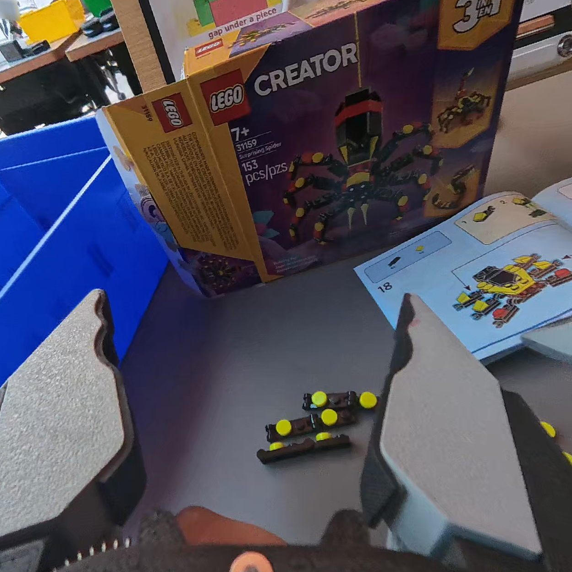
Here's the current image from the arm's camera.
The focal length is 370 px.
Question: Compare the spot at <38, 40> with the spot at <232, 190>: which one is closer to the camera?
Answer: The spot at <232, 190>

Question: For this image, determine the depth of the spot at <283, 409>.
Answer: Around 202 millimeters

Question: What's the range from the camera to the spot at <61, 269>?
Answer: Around 194 millimeters

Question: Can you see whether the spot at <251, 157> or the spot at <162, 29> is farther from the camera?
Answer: The spot at <162, 29>

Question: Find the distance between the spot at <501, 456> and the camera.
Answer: Around 71 millimeters

